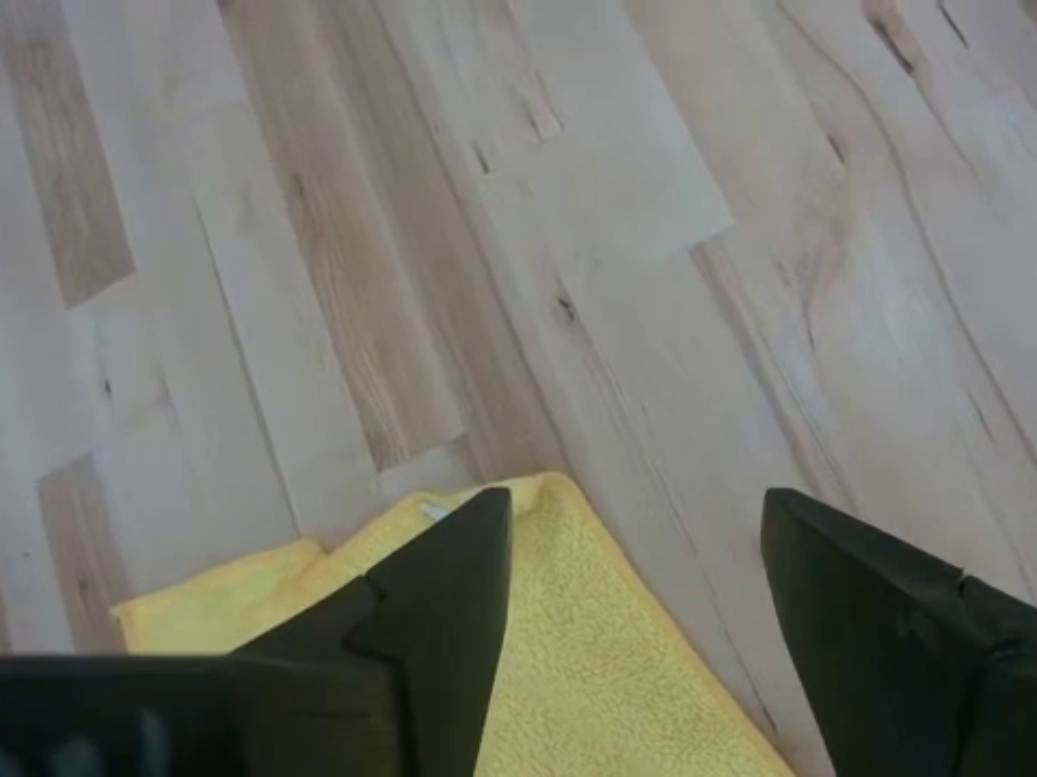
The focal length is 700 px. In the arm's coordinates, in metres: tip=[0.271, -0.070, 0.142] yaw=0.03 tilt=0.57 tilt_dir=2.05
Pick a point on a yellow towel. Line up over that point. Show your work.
Yellow towel: at (614, 704)
Going straight down, the gripper lands at: (712, 504)
Gap right in the image ≈ -0.036 m
Gap up in the image ≈ -0.073 m
Image right, in the arm's axes = (cos(yaw), sin(yaw)) = (cos(0.03), sin(0.03)) = (1.000, 0.030)
Image up, in the arm's axes = (-sin(yaw), cos(yaw)) = (-0.030, 1.000)
Move = gap right · image right + gap up · image up = -0.036 · (1.000, 0.030) + (-0.073) · (-0.030, 1.000) = (-0.034, -0.074) m
Target = tip + move = (0.271, -0.070) + (-0.034, -0.074) = (0.237, -0.144) m
Length of the move = √((-0.034)² + (-0.074)²) = 0.081 m
Lined up already (within 0.02 m)? 0.081 ≥ 0.02, so no
